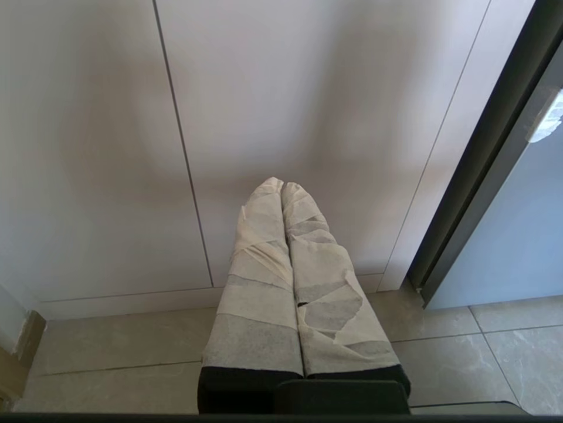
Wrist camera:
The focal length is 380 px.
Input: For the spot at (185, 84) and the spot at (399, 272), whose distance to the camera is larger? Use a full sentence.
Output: Between the spot at (185, 84) and the spot at (399, 272), the greater distance from the camera belongs to the spot at (399, 272).
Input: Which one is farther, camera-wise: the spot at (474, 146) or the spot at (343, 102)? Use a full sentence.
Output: Of the spot at (474, 146) and the spot at (343, 102), the one sitting further away is the spot at (474, 146).
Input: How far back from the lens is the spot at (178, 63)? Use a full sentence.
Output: The spot at (178, 63) sits 0.522m from the camera.
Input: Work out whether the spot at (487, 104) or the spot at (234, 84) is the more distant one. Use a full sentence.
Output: Between the spot at (487, 104) and the spot at (234, 84), the one lying at greater depth is the spot at (487, 104).
